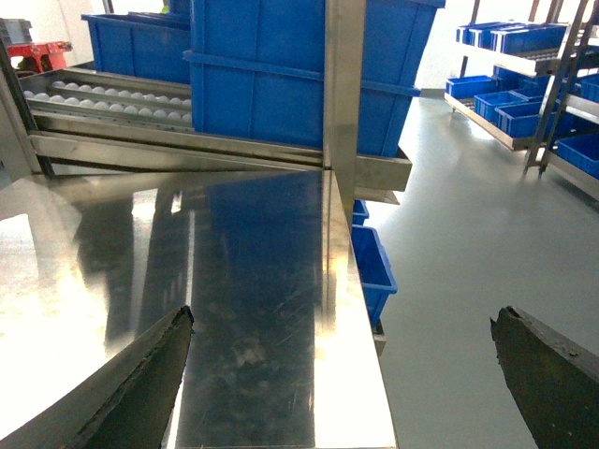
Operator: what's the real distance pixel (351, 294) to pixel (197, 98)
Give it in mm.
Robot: 575 mm.
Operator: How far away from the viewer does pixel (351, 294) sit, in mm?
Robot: 427 mm.
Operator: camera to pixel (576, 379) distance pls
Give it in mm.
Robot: 74 mm.
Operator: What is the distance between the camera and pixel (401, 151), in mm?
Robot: 854 mm.
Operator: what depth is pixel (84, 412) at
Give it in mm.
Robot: 63 mm.
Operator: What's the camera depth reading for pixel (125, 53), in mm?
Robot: 1153 mm.
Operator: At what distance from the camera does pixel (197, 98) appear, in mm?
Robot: 786 mm.
